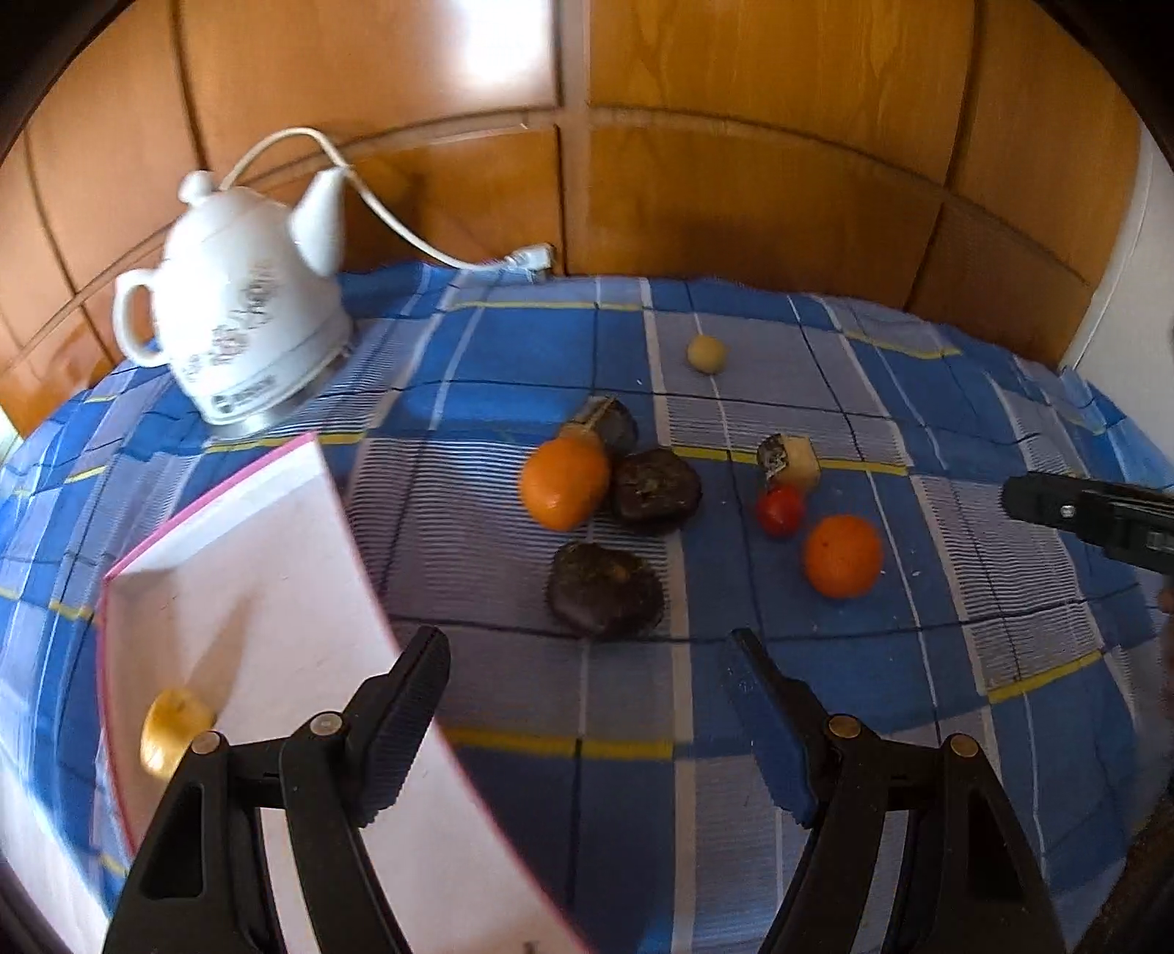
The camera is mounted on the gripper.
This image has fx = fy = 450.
Q1. To get the small red fruit at (780, 511) out of the picture by the longest sideways route, do I slide it left or right?
A1. Left

Q2. To set a sponge in the opposite half of the image from the part of the pink-rimmed tray at (294, 558), should the robot put it in the left or right half?
A2. Right

Q3. If the two vertical halves of the frame changed places, would the white kettle be found to the left of the centre line?
A3. No

Q4. Which direction should a lid resting on the white kettle be shifted in the image to cover the small red fruit at (780, 511) instead, right or left?
A4. Right

Q5. If this photo were rotated 90 degrees counterclockwise, would the plug be above or below the pale cut wedge?
A5. Below

Q6. If a radar at the camera scanned the scene, which of the plug or the white kettle would give the longer echo delay?
A6. The plug

